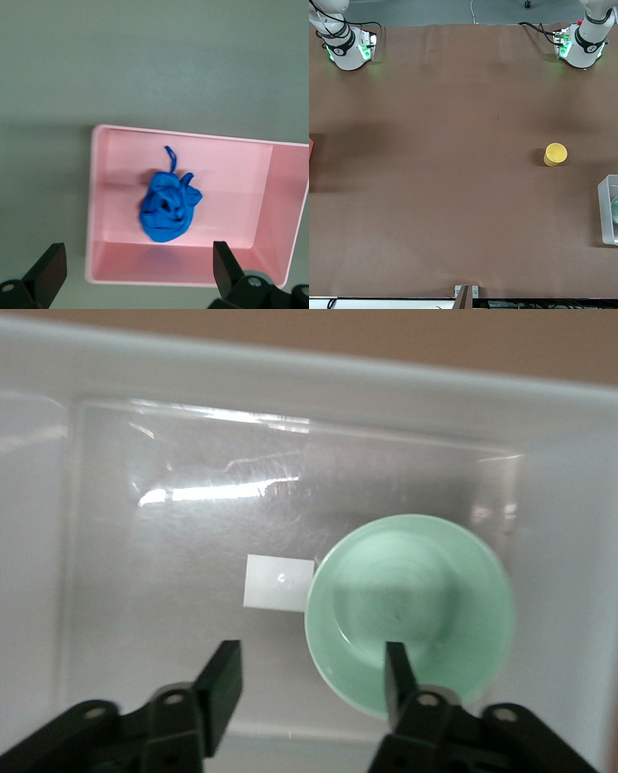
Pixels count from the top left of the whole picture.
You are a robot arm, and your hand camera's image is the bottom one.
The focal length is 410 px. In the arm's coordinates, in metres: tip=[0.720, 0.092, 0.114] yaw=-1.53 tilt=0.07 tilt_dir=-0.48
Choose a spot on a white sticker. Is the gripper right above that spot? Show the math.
White sticker: at (278, 582)
Going straight down, the gripper lands at: (315, 621)
Error right in the picture: about -0.025 m
Error up in the picture: about 0.019 m
Picture right, in the arm's axes = (cos(yaw), sin(yaw)) = (cos(-1.53), sin(-1.53)) = (0.041, -0.999)
Picture up, in the arm's axes = (-sin(yaw), cos(yaw)) = (0.999, 0.041)
Move = error right * picture right + error up * picture up = -0.025 * (0.041, -0.999) + 0.019 * (0.999, 0.041) = (0.018, 0.026) m
Goal = tip + move = (0.720, 0.092) + (0.018, 0.026) = (0.738, 0.118) m
Distance to move = sqrt(0.018^2 + 0.026^2) = 0.032 m
Lined up (within 0.02 m)? 0.032 >= 0.02, so no
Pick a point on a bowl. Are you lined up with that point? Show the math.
Bowl: at (412, 614)
Going straight down, the gripper lands at: (315, 621)
Error right in the picture: about 0.065 m
Error up in the picture: about -0.006 m
Picture right, in the arm's axes = (cos(yaw), sin(yaw)) = (cos(-1.53), sin(-1.53)) = (0.041, -0.999)
Picture up, in the arm's axes = (-sin(yaw), cos(yaw)) = (0.999, 0.041)
Move = error right * picture right + error up * picture up = 0.065 * (0.041, -0.999) + (-0.006) * (0.999, 0.041) = (-0.003, -0.065) m
Goal = tip + move = (0.720, 0.092) + (-0.003, -0.065) = (0.717, 0.027) m
Distance to move = sqrt((-0.003)^2 + (-0.065)^2) = 0.065 m
Lined up (within 0.02 m)? 0.065 >= 0.02, so no
